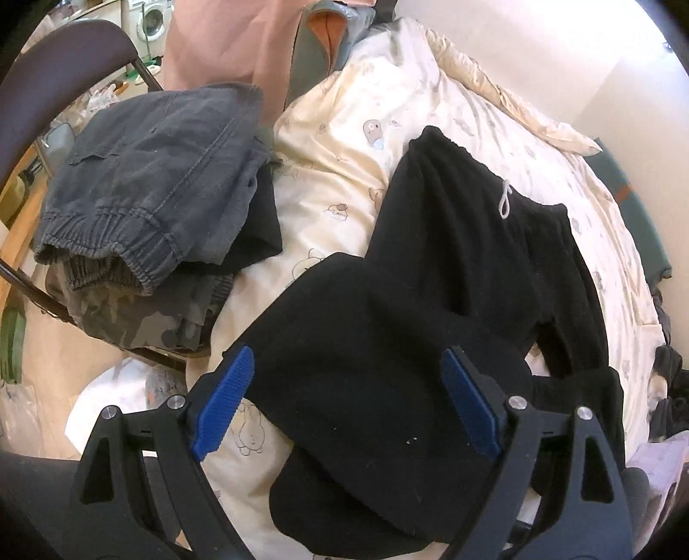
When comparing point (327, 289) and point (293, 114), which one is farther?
point (293, 114)

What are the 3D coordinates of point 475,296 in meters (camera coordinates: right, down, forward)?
(0.147, 0.020, 0.273)

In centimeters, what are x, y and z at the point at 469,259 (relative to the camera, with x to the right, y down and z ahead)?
(14.9, -2.3, 29.3)

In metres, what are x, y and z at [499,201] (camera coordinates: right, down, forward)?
(0.252, -0.125, 0.365)

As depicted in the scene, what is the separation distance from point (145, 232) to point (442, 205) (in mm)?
322

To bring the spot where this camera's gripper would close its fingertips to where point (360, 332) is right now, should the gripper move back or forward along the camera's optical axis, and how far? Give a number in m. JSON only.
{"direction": "forward", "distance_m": 0.077}

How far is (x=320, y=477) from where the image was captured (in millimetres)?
144

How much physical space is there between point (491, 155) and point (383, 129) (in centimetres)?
30.6

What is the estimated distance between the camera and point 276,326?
201 mm

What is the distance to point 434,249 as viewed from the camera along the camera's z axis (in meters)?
0.289

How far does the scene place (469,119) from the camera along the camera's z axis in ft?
1.829

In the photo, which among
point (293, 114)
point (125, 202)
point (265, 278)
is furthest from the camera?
point (293, 114)

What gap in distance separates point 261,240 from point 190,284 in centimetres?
8.1

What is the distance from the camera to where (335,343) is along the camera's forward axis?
0.649 feet

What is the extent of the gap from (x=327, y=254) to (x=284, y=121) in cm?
25.4

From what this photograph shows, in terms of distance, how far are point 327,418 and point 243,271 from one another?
0.164 meters

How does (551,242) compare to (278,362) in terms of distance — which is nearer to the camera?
(278,362)

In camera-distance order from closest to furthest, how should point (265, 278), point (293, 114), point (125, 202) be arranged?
point (125, 202) < point (265, 278) < point (293, 114)

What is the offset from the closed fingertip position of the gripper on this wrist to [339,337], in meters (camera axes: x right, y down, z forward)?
(-0.004, 0.010, 0.070)

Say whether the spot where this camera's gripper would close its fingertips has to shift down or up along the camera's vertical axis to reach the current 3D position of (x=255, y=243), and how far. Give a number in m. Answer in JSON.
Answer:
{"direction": "up", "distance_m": 0.069}

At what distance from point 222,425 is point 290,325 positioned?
13.0 centimetres

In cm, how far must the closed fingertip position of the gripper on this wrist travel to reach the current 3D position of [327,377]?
7.1

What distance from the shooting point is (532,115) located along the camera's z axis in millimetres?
733

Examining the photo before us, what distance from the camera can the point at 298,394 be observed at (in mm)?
179

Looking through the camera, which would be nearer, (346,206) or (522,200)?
(346,206)

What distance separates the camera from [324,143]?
0.323m

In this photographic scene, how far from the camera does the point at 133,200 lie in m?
0.143
